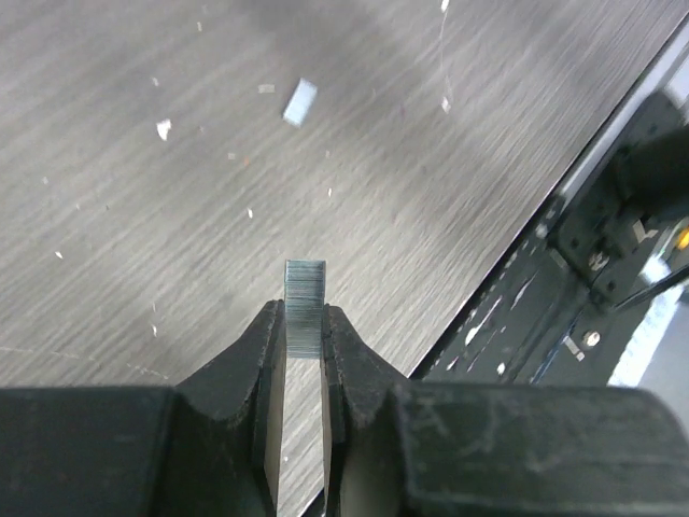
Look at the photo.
Question: How far does the surface at 566,169 lie from the point of view of this shot?
Answer: 34.9 cm

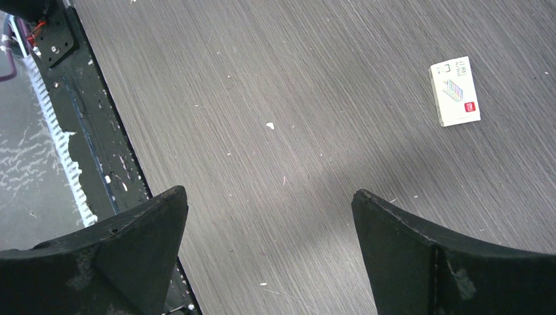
Question: How far does the surface at 75,241 lie from the point of view of this shot?
Answer: 7.8 cm

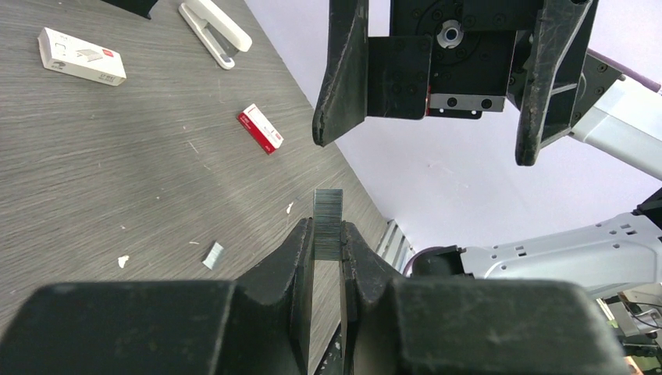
Question: How far does the surface at 631,228 lie from the point of view of this shot?
Answer: 35.2 cm

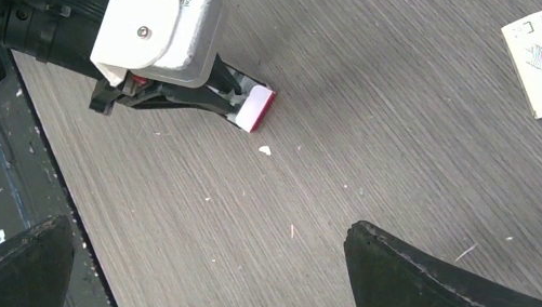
Question: How far does the surface at 62,282 lie from the point of view of this shot?
Answer: 13.3 cm

